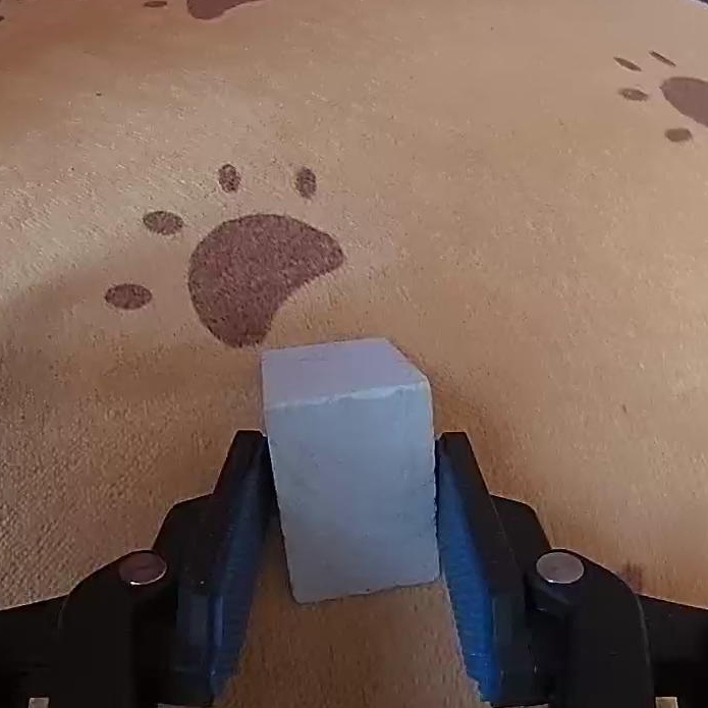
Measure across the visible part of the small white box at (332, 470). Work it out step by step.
Physical span ≈ 3.0 cm
Edges: (273, 479), (436, 455)
Apparent span = √((436 − 273)² + (479 − 455)²) = 165 px
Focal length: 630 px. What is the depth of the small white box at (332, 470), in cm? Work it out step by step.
Depth = focal length × physical span / apparent span = 630 × 3.0 / 165 = 11.5 cm
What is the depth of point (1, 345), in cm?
14.6
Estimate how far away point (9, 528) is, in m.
0.116
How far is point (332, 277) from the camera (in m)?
0.164
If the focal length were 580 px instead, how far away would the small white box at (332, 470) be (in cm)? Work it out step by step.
Depth = focal length × physical span / apparent span = 580 × 3.0 / 165 = 10.5 cm
